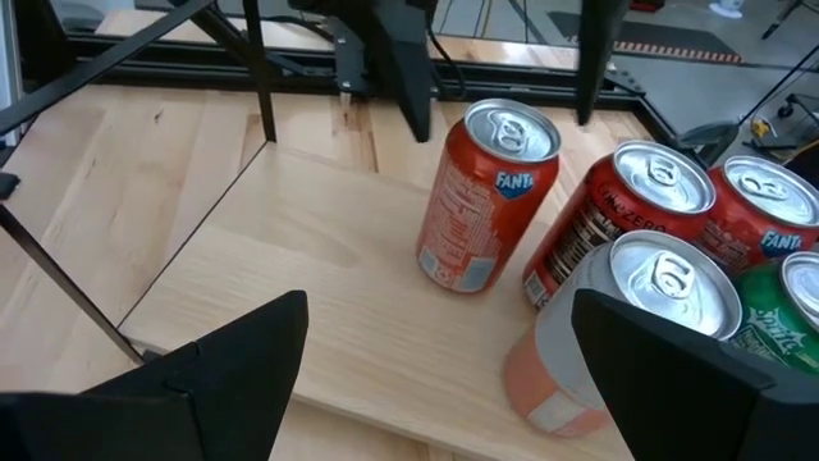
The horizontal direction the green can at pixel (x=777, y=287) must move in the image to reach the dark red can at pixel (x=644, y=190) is left.
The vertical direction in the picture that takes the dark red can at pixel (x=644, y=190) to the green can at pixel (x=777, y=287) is down.
